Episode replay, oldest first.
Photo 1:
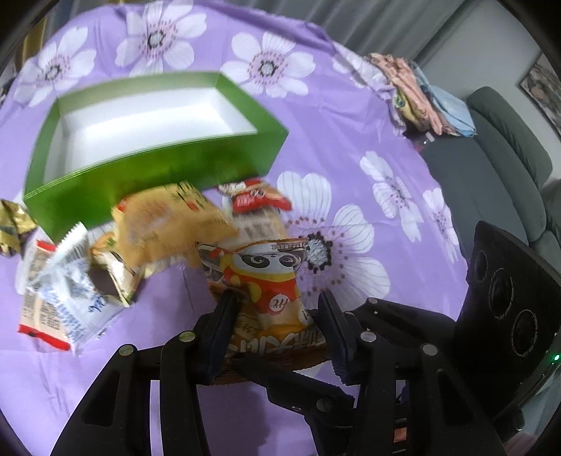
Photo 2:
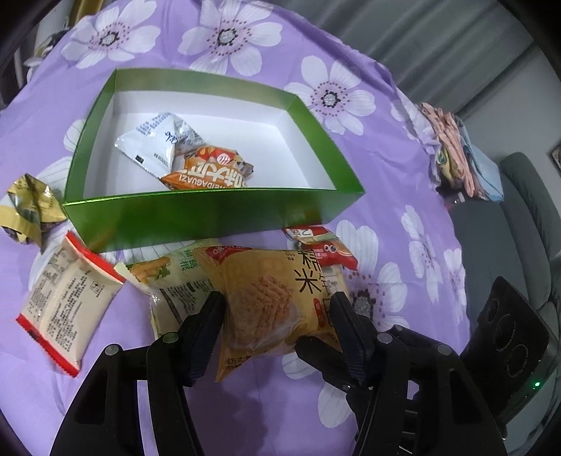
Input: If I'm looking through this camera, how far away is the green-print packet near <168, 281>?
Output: Around 0.127 m
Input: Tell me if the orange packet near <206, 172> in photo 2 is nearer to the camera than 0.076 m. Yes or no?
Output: No
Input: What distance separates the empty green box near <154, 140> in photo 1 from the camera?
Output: Around 0.230 m
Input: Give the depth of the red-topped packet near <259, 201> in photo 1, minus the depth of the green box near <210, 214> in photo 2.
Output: 0.051 m
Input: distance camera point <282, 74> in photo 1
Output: Around 0.433 m
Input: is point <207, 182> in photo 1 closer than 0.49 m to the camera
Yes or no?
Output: Yes
